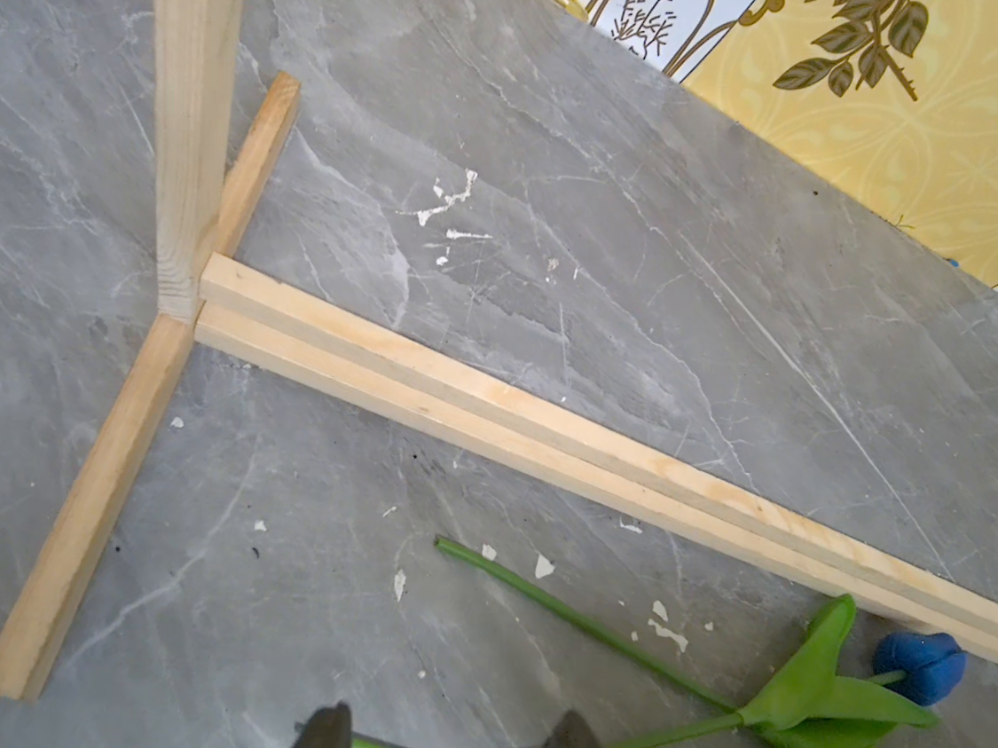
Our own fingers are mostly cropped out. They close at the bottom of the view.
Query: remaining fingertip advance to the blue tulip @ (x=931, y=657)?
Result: 15.5 cm
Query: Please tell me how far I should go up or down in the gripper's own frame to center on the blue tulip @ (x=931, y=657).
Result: down 15.8 cm
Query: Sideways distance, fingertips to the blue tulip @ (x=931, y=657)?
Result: right 25.5 cm
